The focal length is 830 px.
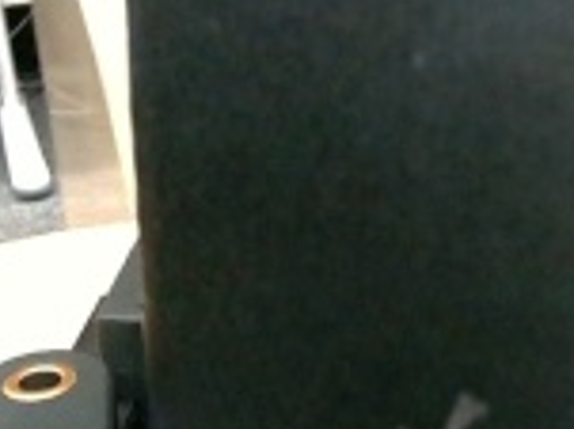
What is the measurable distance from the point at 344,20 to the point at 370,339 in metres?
0.02

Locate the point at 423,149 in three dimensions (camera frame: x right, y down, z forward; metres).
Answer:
(0.008, -0.004, 0.051)

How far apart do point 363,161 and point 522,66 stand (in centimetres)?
1.1

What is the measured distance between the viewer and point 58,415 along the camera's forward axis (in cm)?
7.6

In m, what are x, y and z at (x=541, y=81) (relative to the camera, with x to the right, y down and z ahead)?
(0.015, -0.008, 0.048)

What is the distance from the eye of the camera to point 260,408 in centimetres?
5.8

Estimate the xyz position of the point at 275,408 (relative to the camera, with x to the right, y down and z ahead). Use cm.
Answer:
(-0.1, 1.4, 5.7)

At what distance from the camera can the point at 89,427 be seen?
2.93 inches

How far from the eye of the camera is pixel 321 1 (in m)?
0.05

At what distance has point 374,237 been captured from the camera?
0.05 metres

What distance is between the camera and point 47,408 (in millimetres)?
78

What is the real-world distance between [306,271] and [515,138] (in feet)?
0.05

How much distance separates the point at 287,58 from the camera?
52 millimetres

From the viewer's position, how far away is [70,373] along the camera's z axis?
8.3 cm

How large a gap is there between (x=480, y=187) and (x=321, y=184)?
0.01 meters

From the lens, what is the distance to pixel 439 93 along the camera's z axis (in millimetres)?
50
